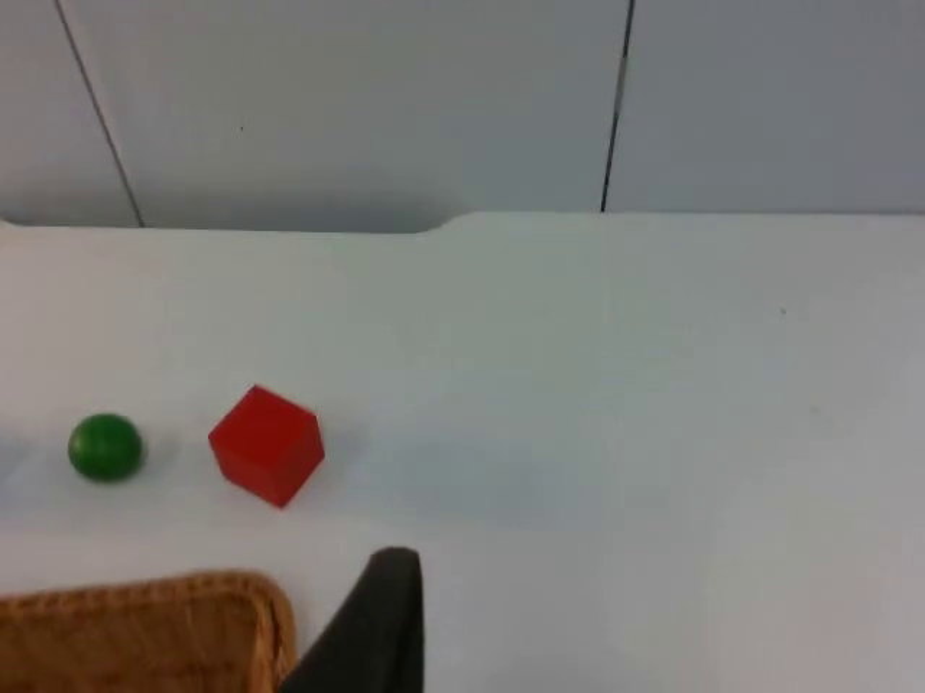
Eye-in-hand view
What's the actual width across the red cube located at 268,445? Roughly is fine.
6cm
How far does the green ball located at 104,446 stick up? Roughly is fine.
4cm
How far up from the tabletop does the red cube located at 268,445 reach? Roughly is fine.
5cm
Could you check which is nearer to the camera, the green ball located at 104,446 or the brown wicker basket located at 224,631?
the brown wicker basket
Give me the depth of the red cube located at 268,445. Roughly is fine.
53cm
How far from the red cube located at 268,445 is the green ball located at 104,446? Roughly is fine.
11cm
